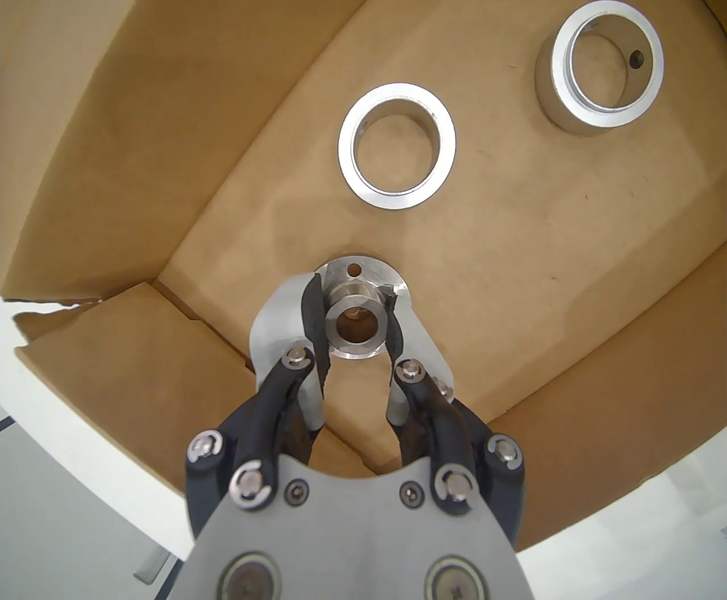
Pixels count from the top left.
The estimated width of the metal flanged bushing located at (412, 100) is 0.049 m.
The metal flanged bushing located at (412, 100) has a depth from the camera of 0.107 m.
